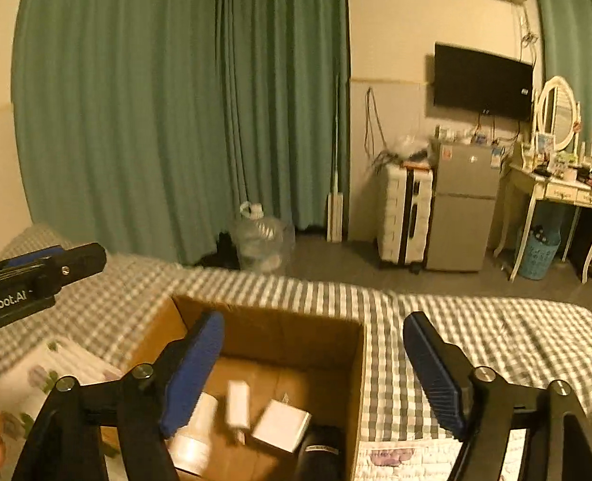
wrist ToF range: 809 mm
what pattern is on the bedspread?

Dark and white checks

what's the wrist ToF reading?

809 mm

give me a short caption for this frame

Gripper over an open box in a bedroom

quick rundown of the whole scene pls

Blue-padded gripper fingers hang over an open cardboard box holding a few white items and a dark one, on a bed with a checked cover. Behind it are long green curtains, a large clear water bottle, a white suitcase and a grey fridge. A TV is mounted on the wall, next to a vanity table with an oval mirror.

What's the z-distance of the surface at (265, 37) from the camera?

Roughly 1733 mm.

